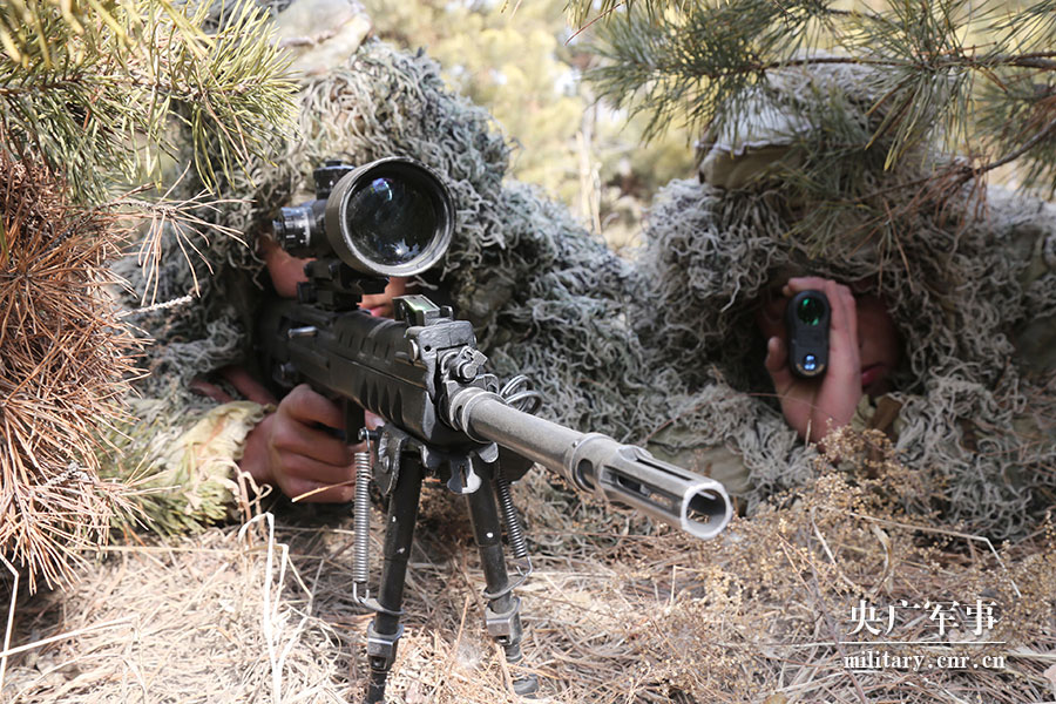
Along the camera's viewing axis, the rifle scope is 578 millimeters out.
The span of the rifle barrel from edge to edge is 25 millimeters.
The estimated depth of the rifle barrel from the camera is 405 millimeters.
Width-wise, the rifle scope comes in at 71 millimeters.
